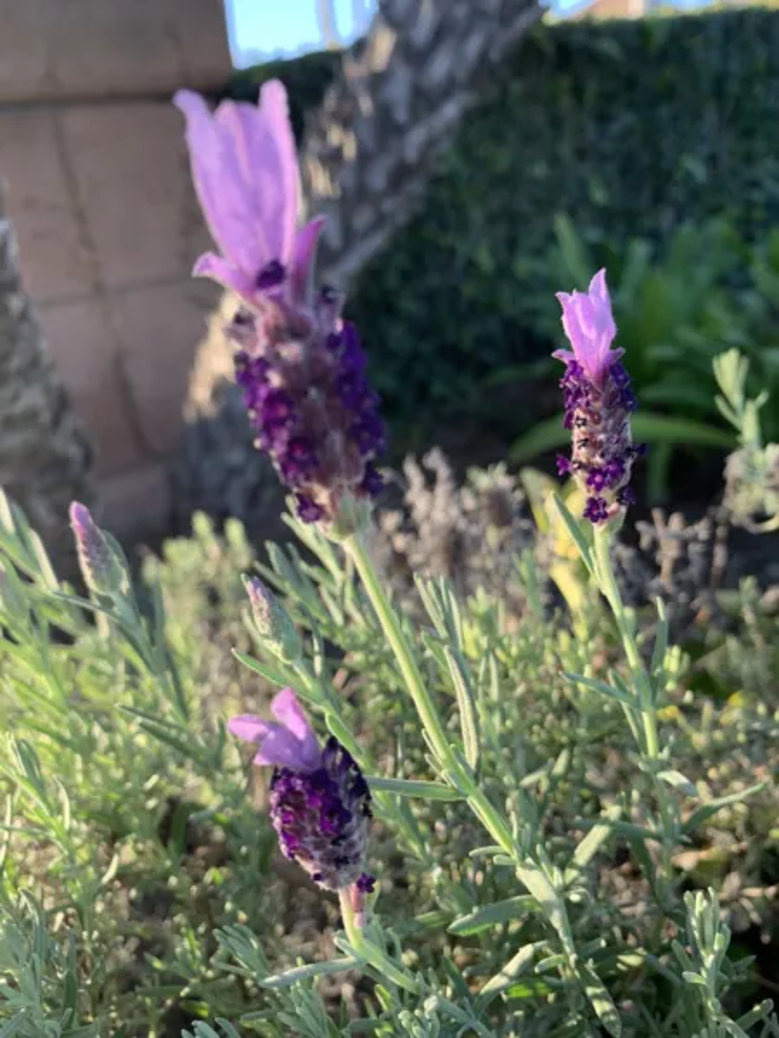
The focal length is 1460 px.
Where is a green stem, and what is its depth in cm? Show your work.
Position in the image: (639, 682)
Edge pixels: (601, 530), (670, 876)
Span in pixels = sqrt((670 - 601)^2 + (876 - 530)^2) = 353 px
True span: about 7.0 cm
Distance from the camera = focal length * true span / span in pixels = 1460 * 7.0 / 353 = 29.0 cm
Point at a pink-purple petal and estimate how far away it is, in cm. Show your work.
Position in the image: (284, 156)
Edge pixels: (274, 80), (289, 256)
Span in pixels = sqrt((289 - 274)^2 + (256 - 80)^2) = 177 px
True span: about 2.6 cm
Distance from the camera = focal length * true span / span in pixels = 1460 * 2.6 / 177 = 21.4 cm
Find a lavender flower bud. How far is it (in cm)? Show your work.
Position in the image: (596, 403)
Edge pixels: (596, 274), (606, 521)
Span in pixels = sqrt((606 - 596)^2 + (521 - 274)^2) = 247 px
True span: about 4.6 cm
Distance from the camera = focal length * true span / span in pixels = 1460 * 4.6 / 247 = 27.2 cm
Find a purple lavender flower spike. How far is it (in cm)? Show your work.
Position in the image: (283, 310)
Edge pixels: (227, 102), (348, 531)
Span in pixels = sqrt((348 - 227)^2 + (531 - 102)^2) = 446 px
True span: about 7.1 cm
Distance from the camera = focal length * true span / span in pixels = 1460 * 7.1 / 446 = 23.2 cm
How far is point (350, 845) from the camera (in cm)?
25.7
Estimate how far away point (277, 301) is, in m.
0.227
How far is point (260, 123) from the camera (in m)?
0.211
